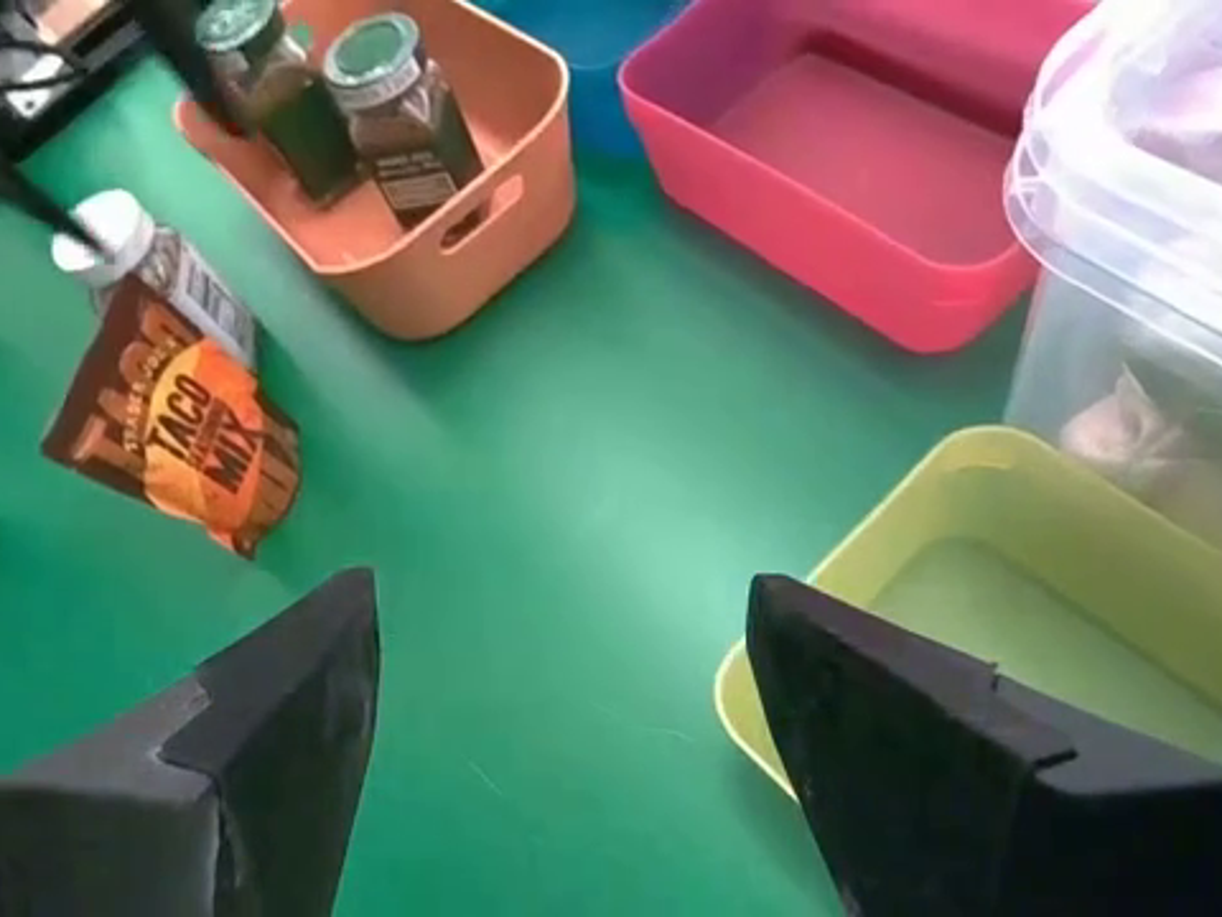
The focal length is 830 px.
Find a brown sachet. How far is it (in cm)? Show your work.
Location: (171, 431)
Edge pixels: (150, 502), (225, 355)
Apparent span = √((225 − 150)² + (502 − 355)²) = 165 px
Actual span ≈ 7.2 cm
Depth = focal length × actual span ÷ apparent span = 830 × 7.2 ÷ 165 = 36.2 cm
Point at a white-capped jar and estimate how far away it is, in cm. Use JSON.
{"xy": [156, 255], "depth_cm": 37.7}
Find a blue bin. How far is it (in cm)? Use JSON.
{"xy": [591, 42], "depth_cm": 48.9}
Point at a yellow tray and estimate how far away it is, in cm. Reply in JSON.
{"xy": [1009, 559], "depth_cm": 29.2}
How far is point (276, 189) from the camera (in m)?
0.49
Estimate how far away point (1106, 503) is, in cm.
23.9
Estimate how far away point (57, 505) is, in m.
0.45
